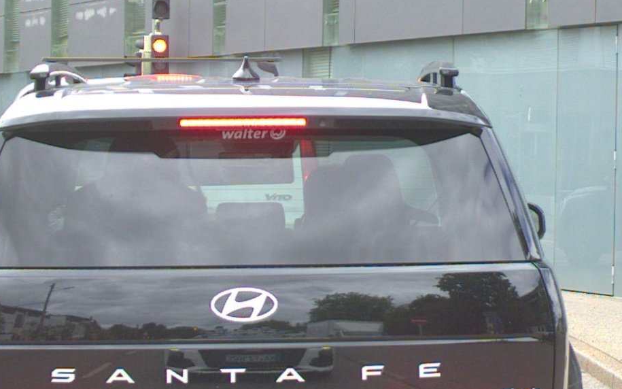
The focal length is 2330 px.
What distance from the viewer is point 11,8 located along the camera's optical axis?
44.9 meters

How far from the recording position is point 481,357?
578 cm

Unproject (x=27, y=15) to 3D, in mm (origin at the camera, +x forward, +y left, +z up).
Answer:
(44005, 5310, 3325)

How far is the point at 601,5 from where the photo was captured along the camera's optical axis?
939 inches

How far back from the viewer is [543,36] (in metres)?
25.3

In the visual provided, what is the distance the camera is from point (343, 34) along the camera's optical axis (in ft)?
98.6

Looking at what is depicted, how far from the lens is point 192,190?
7.98m

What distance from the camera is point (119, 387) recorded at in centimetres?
580

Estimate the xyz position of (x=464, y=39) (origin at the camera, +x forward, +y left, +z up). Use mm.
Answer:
(27141, -1795, 1792)

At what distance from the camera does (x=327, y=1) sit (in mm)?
30390

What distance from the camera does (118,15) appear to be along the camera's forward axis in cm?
3885
